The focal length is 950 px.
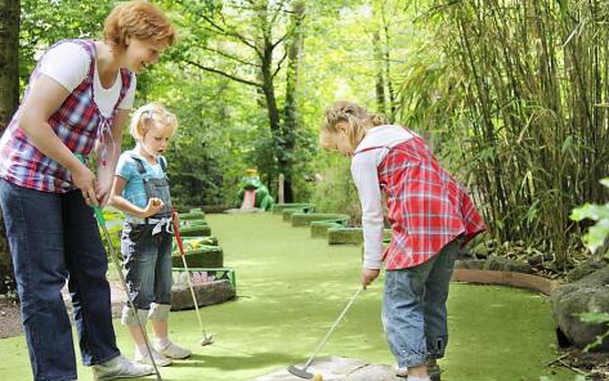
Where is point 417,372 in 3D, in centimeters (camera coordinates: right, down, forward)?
(41, 65, 340)

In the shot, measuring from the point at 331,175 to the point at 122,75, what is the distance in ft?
30.4

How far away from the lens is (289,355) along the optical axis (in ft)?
14.0

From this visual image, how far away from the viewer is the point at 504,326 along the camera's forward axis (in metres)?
4.75

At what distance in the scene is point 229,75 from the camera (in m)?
19.0

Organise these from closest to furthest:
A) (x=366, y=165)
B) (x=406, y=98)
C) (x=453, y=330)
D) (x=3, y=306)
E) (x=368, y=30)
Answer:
(x=366, y=165) < (x=453, y=330) < (x=3, y=306) < (x=406, y=98) < (x=368, y=30)

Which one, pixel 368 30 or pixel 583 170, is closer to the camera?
pixel 583 170

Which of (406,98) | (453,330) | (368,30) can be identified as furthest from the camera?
(368,30)

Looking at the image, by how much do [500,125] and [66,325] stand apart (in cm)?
397

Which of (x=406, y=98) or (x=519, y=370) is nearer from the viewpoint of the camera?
(x=519, y=370)

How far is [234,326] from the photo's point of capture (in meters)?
5.05

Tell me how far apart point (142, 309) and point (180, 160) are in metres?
12.6

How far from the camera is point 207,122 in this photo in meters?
17.5

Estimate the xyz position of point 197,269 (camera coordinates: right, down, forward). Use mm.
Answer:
(-694, 514, 6176)

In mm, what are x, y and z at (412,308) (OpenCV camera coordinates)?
(397, 432, 3468)

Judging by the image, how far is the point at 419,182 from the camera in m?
3.50

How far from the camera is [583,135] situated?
5.34 metres

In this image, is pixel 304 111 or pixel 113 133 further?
pixel 304 111

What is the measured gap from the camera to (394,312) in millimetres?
3478

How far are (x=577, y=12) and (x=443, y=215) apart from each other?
7.88 feet

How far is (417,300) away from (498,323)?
1.49 m

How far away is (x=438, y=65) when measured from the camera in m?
6.57

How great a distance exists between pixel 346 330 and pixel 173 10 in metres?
10.8
